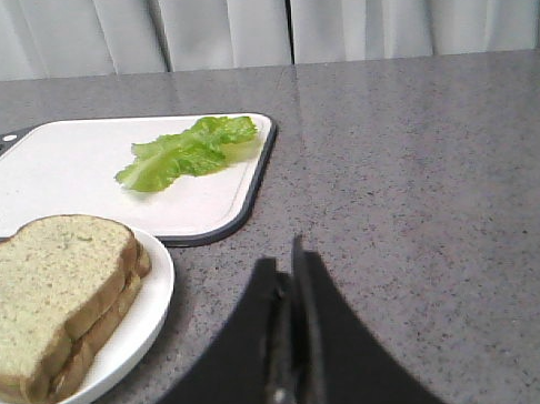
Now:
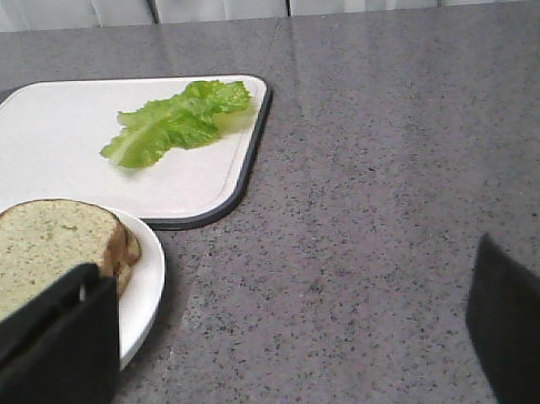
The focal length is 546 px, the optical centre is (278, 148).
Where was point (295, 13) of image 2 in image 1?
[299, 62]
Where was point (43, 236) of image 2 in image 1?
[60, 246]
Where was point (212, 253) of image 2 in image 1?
[219, 267]
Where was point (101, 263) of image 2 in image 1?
[115, 269]
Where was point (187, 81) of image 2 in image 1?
[197, 118]
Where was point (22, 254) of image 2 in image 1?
[40, 261]
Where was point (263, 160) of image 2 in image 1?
[268, 186]
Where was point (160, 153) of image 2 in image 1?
[171, 180]
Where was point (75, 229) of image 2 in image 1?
[90, 239]
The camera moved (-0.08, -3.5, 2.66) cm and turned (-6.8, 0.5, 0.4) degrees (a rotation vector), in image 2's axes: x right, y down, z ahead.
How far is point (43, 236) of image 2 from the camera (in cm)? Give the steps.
Same point in image 1: (60, 246)
Lens distortion: small
Corrected for the turn = (60, 246) rotated by (6.8, -0.5, -0.4) degrees = (58, 182)
Disparity in y = 182 - 236 = -54 px
Pixels from centre = 182 - 148 = 34 px
Depth = (focal length * move down - pixels from centre * move ahead) / disparity = (546 * (-3.5) - 34 * 2.66) / (-54) = (-1911 - 90.44) / (-54) = -2001.44 / (-54) = 37.1 cm
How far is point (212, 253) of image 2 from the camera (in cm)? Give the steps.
Same point in image 1: (219, 267)
Lens distortion: small
Corrected for the turn = (219, 267) rotated by (6.8, -0.5, -0.4) degrees = (216, 201)
Disparity in y = 201 - 253 = -52 px
Pixels from centre = 201 - 148 = 53 px
Depth = (focal length * move down - pixels from centre * move ahead) / disparity = (546 * (-3.5) - 53 * 2.66) / (-52) = (-1911 - 140.98) / (-52) = -2051.98 / (-52) = 39.5 cm
